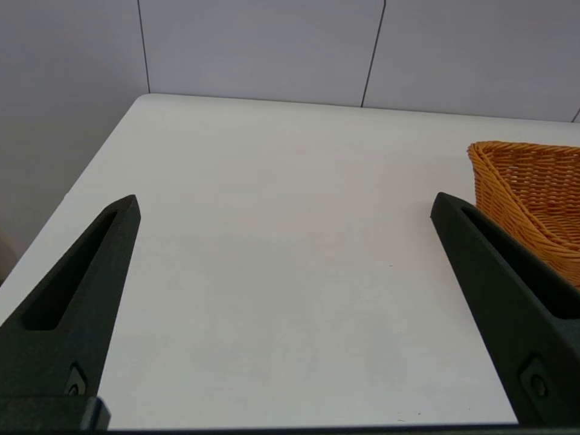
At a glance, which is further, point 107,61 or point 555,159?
point 107,61

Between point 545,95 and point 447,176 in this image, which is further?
point 545,95

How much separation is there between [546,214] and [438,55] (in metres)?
0.27

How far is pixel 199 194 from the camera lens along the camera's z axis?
1.352ft

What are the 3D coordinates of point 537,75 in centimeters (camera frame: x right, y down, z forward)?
(37.5, -21.6, 61.9)

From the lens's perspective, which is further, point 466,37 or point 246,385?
point 466,37

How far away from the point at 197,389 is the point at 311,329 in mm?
94

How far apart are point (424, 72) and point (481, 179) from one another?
0.926ft

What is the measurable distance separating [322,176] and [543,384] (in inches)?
15.67

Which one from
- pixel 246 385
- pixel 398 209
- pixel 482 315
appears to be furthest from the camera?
pixel 398 209

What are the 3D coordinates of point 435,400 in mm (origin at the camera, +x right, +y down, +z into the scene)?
(97, 123, 265)

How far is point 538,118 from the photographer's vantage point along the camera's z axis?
0.67 m

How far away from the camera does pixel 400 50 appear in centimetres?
58.3

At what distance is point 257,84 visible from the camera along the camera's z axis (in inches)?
23.81

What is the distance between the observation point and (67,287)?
81 millimetres

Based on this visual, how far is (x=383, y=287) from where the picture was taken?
34.0 centimetres

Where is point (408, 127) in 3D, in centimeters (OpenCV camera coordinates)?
(17.6, -13.5, 59.9)

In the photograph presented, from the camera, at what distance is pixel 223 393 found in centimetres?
25.0

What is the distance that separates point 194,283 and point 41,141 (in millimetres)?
512

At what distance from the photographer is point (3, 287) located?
290mm

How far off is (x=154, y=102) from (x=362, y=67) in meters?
0.32

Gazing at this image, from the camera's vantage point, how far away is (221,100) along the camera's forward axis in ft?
1.96

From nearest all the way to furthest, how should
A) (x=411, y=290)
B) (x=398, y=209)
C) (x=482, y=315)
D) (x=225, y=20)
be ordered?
(x=482, y=315) < (x=411, y=290) < (x=398, y=209) < (x=225, y=20)
